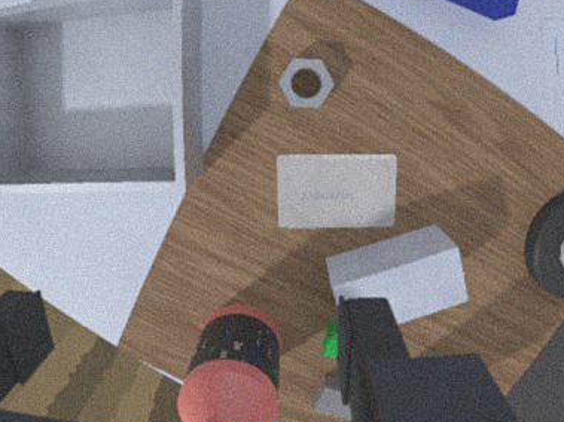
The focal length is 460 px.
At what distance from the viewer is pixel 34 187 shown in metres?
0.273

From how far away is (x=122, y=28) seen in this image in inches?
11.79

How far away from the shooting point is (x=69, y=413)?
591 millimetres

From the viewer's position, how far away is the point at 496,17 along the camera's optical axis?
11.13 inches

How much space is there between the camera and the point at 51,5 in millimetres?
243

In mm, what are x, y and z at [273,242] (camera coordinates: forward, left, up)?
(341, 7, -24)

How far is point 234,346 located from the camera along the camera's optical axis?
293mm

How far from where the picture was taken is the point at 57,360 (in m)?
0.670

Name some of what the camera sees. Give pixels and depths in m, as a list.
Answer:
- card (337,190): 0.329 m
- nut (314,66): 0.291 m
- bottle (232,375): 0.264 m
- block (404,274): 0.288 m
- bin (91,92): 0.311 m

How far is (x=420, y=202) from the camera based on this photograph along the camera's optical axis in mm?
331
